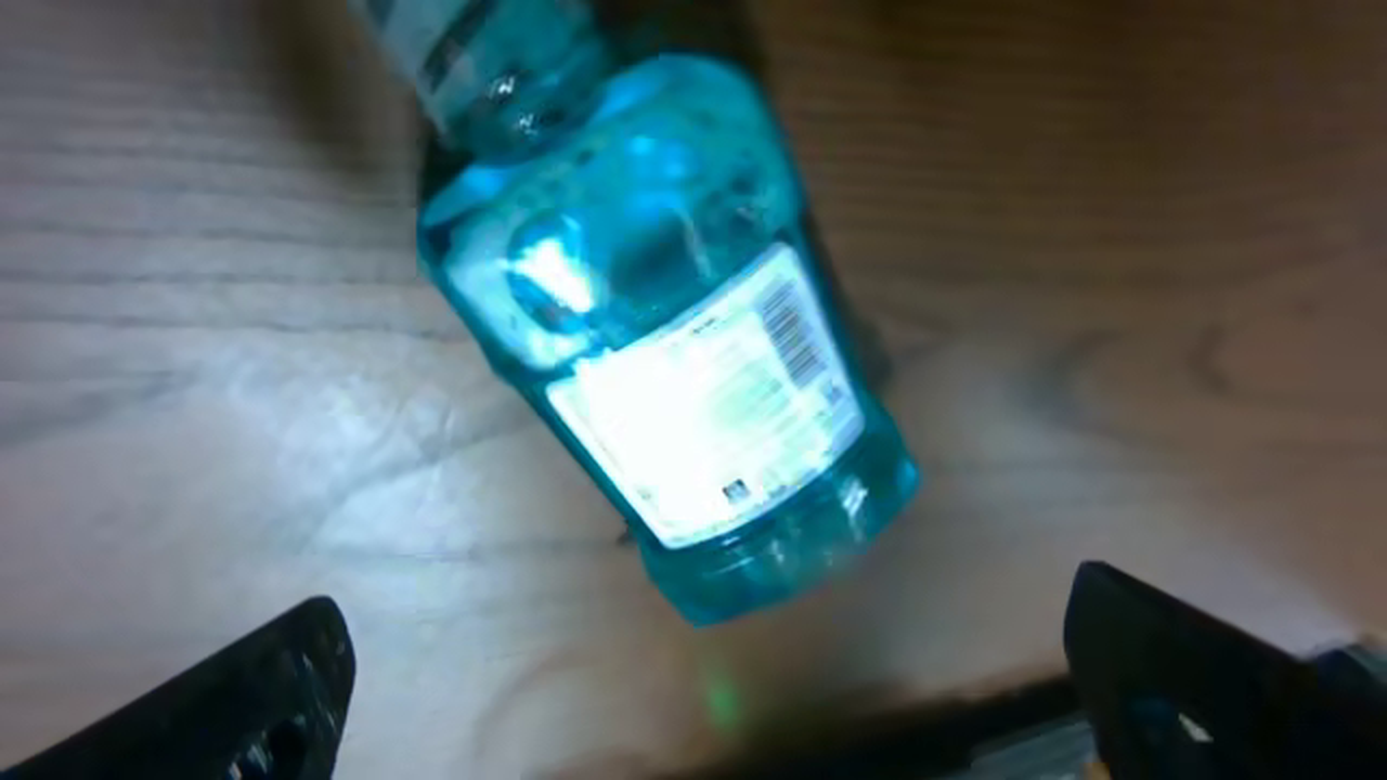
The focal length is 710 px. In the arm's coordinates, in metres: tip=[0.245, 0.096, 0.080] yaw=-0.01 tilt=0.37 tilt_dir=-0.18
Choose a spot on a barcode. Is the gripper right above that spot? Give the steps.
Barcode: at (792, 336)
Where the gripper would land: (582, 425)
Error right in the picture ~ 0.046 m
Error up in the picture ~ 0.013 m
Picture right, in the arm's axes = (cos(yaw), sin(yaw)) = (cos(-0.01), sin(-0.01)) = (1.000, -0.010)
Picture up, in the arm's axes = (-sin(yaw), cos(yaw)) = (0.010, 1.000)
Move = error right * picture right + error up * picture up = 0.046 * (1.000, -0.010) + 0.013 * (0.010, 1.000) = (0.046, 0.013) m
New position = tip + move = (0.245, 0.096) + (0.046, 0.013) = (0.291, 0.109) m
Length of the move = sqrt(0.046**2 + 0.013**2) = 0.048 m
Lined up (within 0.02 m)? 0.048 >= 0.02, so no
